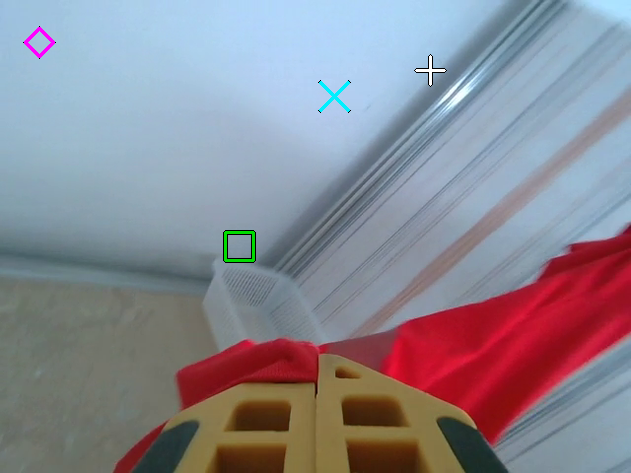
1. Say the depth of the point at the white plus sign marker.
I'd estimate 82.5 centimetres.
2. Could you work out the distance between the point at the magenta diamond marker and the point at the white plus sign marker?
70.1 centimetres or so.
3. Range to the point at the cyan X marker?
About 74.9 centimetres.
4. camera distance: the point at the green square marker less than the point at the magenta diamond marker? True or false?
False.
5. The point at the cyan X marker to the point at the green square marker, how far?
About 42.4 centimetres, straight-line.
